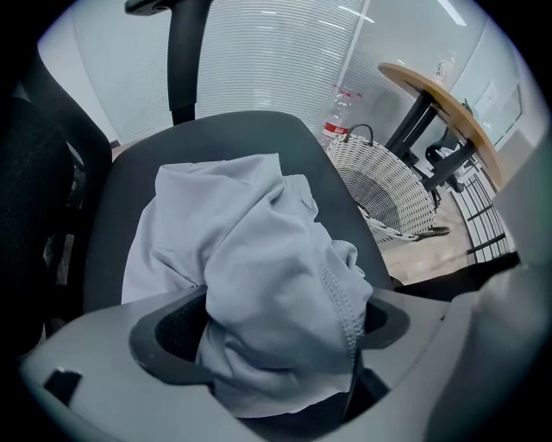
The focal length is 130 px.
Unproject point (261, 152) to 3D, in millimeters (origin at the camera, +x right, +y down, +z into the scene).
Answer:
(-21, -102, 175)

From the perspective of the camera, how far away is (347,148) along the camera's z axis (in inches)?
15.48

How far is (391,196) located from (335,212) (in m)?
0.544

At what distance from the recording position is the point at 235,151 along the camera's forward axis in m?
0.169

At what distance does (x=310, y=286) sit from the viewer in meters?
0.062

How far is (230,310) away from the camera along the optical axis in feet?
0.190

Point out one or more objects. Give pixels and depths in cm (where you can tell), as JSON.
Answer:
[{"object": "white woven basket", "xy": [389, 186], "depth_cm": 45.2}, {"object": "office chair", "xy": [216, 139], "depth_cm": 17.4}, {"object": "crumpled light grey garment", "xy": [258, 251]}, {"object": "water bottle", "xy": [337, 113]}]

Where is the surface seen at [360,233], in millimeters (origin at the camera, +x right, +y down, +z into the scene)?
(109, 14, 152)

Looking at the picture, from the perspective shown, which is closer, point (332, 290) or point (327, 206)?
point (332, 290)

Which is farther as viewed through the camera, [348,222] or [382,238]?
[382,238]

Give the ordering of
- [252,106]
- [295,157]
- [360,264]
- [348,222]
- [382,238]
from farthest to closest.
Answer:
[252,106] > [382,238] > [295,157] > [348,222] > [360,264]

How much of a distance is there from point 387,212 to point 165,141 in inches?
30.58

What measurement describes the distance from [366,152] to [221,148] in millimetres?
506

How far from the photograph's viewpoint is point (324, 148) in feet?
3.167

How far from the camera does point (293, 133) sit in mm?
207

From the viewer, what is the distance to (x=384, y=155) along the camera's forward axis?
1.245 ft

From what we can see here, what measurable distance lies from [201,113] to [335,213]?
1385mm

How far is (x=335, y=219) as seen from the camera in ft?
0.497
